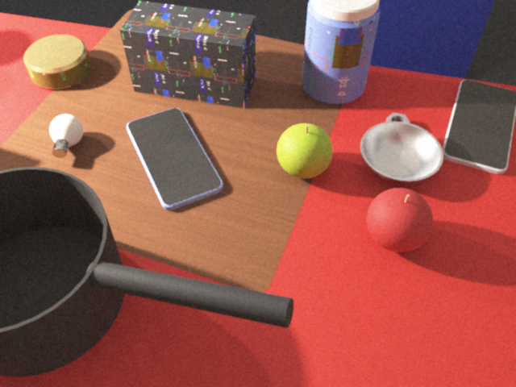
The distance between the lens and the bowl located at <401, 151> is 0.64 m.
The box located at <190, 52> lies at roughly 0.64 m from the camera.
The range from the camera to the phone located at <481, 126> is 0.66 m.
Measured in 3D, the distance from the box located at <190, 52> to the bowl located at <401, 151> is 0.29 m.
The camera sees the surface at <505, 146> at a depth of 0.64 m.
